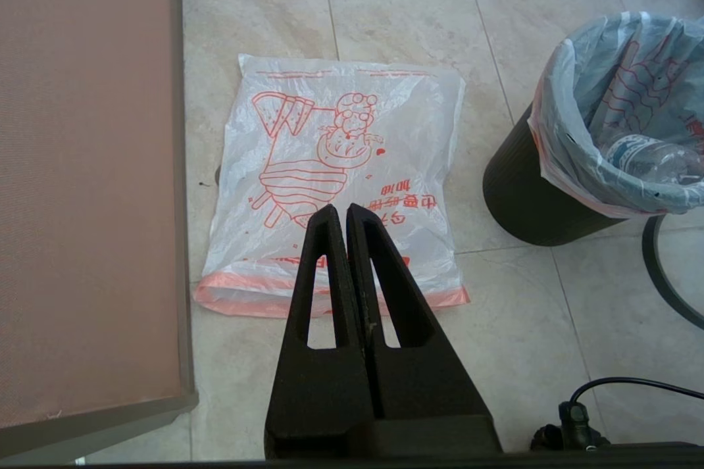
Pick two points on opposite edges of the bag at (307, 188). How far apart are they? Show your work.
Physical size ≈ 35.7 cm
Edge pixels: (219, 183), (443, 197)
Size in the image = √((443 − 219)² + (197 − 183)²) = 224 px
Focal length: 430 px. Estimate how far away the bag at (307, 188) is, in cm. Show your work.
Distance from the camera = focal length × physical size ÷ size in the image = 430 × 35.7 ÷ 224 = 68.5 cm
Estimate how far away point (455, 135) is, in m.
0.74
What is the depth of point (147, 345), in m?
0.48
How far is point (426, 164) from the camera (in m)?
0.65
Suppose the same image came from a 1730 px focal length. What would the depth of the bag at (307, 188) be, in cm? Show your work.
Distance from the camera = focal length × physical size ÷ size in the image = 1730 × 35.7 ÷ 224 = 275.7 cm
